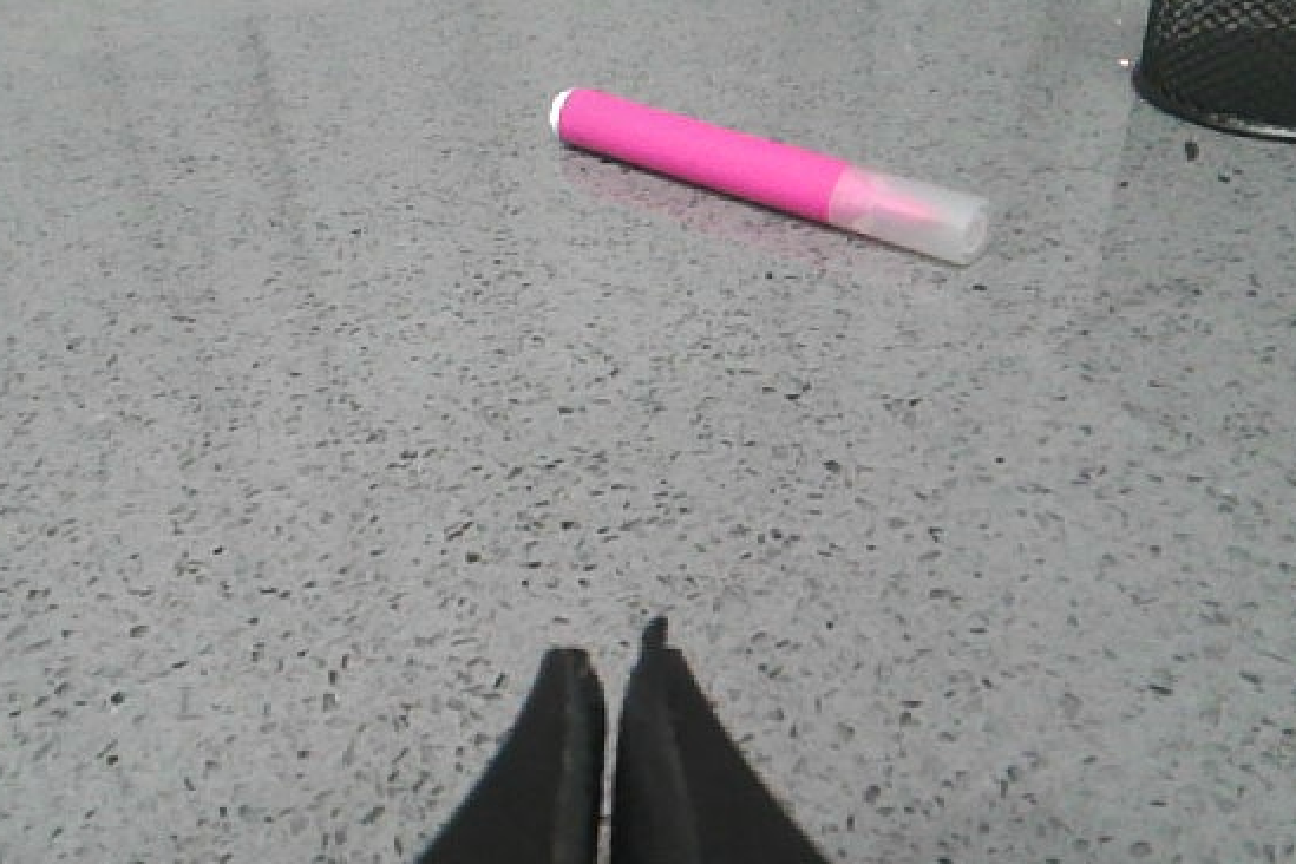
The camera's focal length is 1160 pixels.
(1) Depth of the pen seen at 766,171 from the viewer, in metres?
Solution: 0.290 metres
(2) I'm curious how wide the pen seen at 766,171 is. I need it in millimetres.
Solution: 15 millimetres
